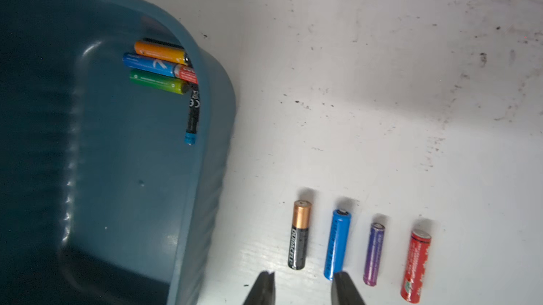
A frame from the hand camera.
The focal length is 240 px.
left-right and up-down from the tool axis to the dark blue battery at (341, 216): Right: 1.2 inches, down: 1.3 inches.
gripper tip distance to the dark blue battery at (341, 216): 3.5 inches.
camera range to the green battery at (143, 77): 7.4 inches.
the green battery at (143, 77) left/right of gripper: Left.
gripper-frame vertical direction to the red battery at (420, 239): Down.
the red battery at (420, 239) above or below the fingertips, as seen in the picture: Above.
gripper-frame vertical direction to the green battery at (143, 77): Up.
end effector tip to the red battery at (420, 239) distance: 4.6 inches.
